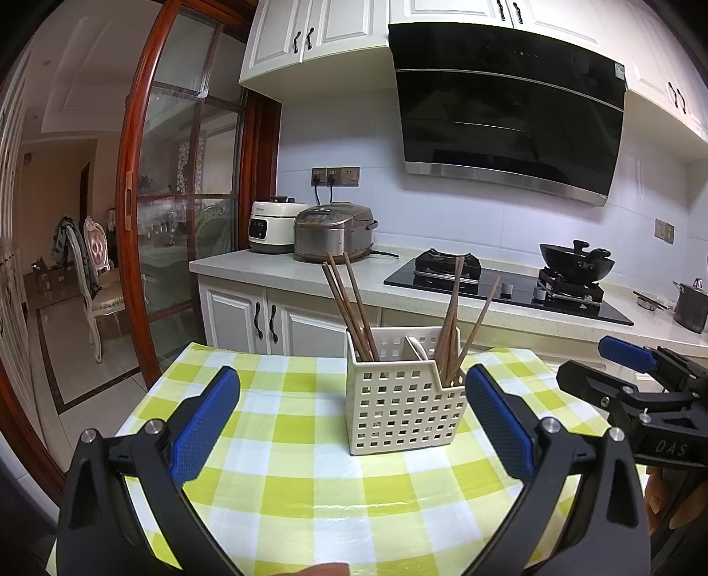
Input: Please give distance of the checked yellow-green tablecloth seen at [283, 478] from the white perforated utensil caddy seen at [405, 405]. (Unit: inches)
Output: Roughly 6.6 inches.
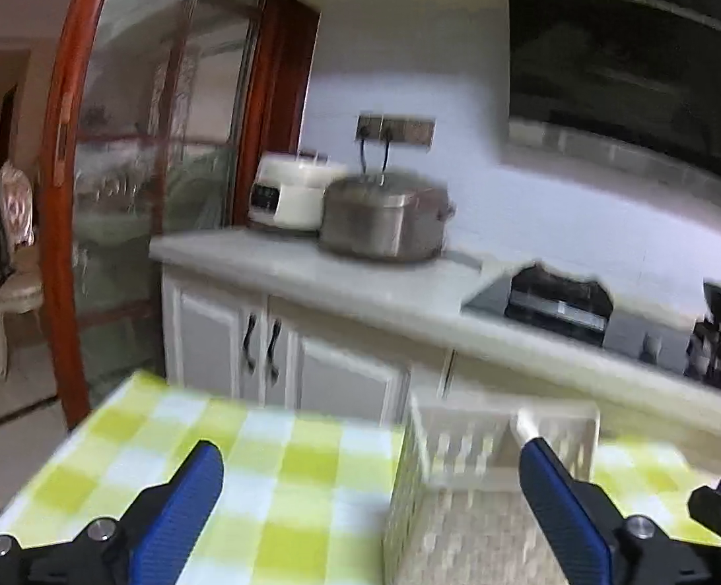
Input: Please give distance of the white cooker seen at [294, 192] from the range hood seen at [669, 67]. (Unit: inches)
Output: Roughly 38.9 inches.
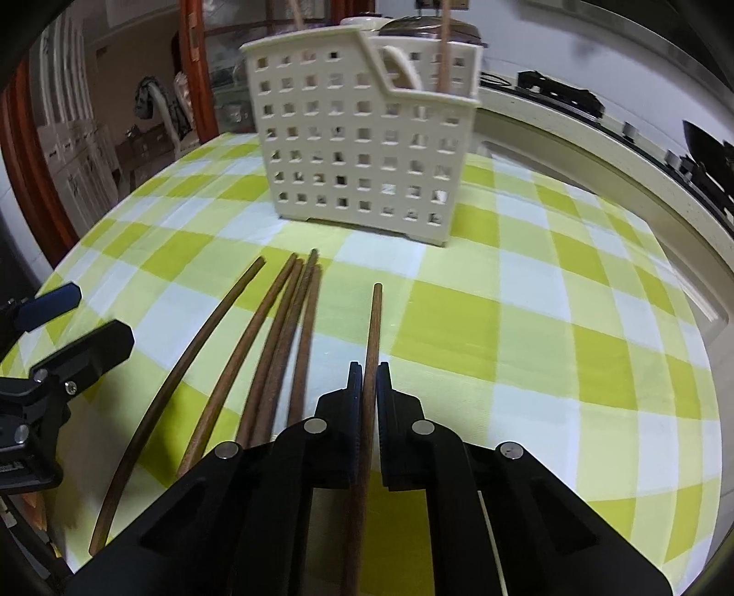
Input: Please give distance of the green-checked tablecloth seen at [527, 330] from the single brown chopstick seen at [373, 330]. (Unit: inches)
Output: Roughly 3.7 inches.
